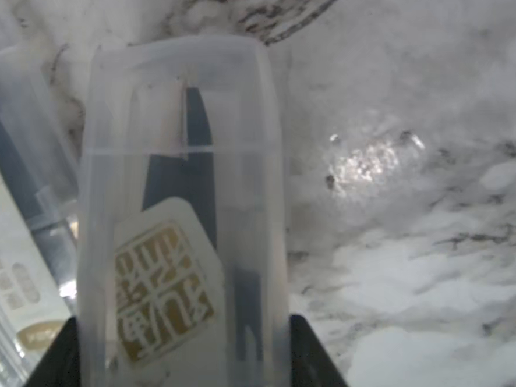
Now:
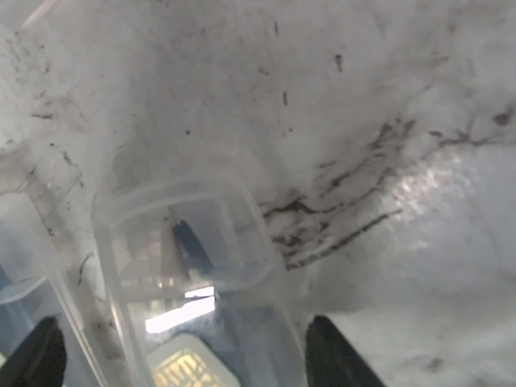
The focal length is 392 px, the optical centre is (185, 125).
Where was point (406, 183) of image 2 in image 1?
out of view
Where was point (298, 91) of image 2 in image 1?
out of view
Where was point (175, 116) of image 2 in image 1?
out of view
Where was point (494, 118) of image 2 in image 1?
out of view
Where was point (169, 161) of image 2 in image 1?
out of view
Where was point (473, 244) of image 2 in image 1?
out of view
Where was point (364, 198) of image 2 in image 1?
out of view
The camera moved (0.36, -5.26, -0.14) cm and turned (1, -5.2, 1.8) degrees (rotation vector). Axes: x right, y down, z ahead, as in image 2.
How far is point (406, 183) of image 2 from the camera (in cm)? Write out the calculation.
Same point in image 1: out of view, so can't triangulate
Depth by eye ≈ 8.7 cm
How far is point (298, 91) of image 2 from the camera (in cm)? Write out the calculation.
Same point in image 1: out of view, so can't triangulate
Depth by eye ≈ 8.8 cm
